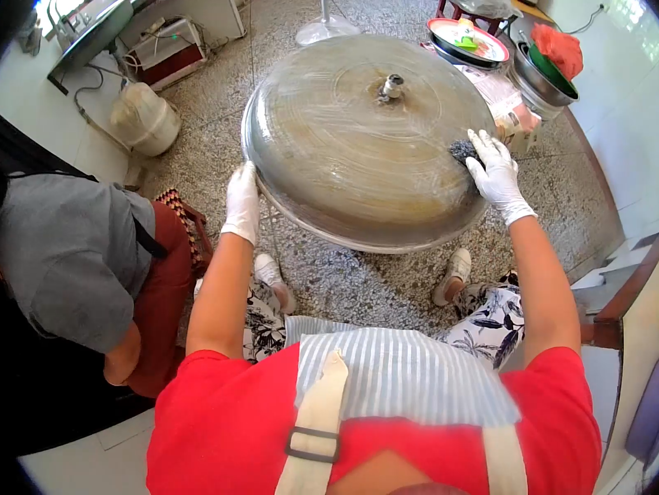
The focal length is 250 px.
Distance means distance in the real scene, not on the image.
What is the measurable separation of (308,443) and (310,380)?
0.237ft

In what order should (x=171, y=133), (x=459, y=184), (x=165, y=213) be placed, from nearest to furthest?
(x=459, y=184) < (x=165, y=213) < (x=171, y=133)

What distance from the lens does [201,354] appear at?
0.867 ft

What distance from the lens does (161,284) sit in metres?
0.525

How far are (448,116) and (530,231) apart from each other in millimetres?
259

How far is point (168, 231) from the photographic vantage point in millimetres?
525

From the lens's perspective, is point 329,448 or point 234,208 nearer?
point 329,448

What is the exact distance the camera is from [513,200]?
0.292 metres

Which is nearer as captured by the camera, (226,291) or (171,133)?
(226,291)

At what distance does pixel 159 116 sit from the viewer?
84.5 cm

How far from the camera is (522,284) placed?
0.280 m

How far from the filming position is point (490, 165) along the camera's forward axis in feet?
1.050

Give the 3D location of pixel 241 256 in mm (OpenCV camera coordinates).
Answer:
(-132, 14, 367)

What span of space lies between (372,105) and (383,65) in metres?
0.128

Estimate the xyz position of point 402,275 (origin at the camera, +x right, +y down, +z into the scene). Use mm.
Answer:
(259, 101, 873)

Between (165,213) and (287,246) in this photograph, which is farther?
(287,246)

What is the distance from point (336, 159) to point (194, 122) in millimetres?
1143

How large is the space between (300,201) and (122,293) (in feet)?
1.122

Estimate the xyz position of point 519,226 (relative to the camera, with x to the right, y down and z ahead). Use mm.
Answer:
(271, -30, 287)

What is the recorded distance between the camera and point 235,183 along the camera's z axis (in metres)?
0.386

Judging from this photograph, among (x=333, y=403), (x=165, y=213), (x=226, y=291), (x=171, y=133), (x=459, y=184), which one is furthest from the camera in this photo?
(x=171, y=133)

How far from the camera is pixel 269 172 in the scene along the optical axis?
0.395 metres

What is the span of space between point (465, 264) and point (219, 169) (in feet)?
3.526
